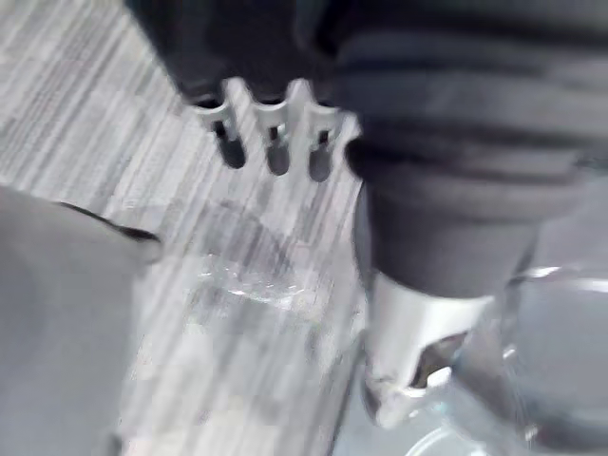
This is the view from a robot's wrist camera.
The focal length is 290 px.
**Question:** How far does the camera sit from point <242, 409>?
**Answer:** about 53.9 cm

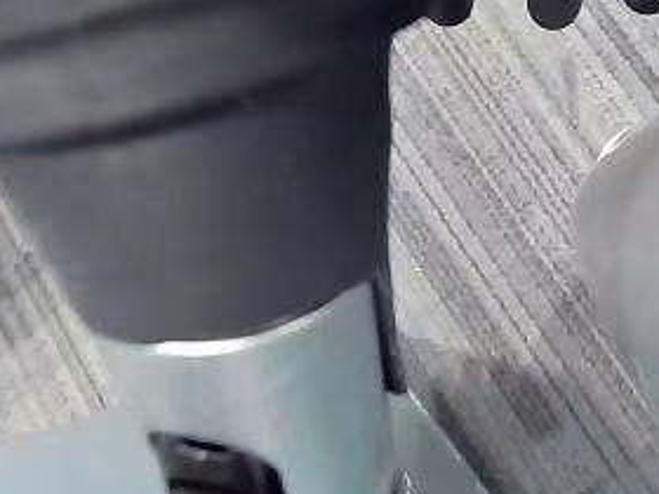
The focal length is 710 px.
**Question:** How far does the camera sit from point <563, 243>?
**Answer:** about 51.3 cm

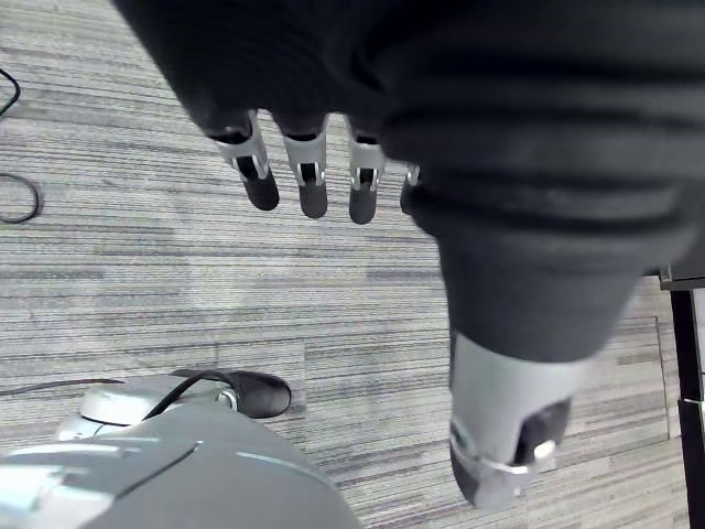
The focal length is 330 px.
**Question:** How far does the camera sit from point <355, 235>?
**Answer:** about 60.1 cm

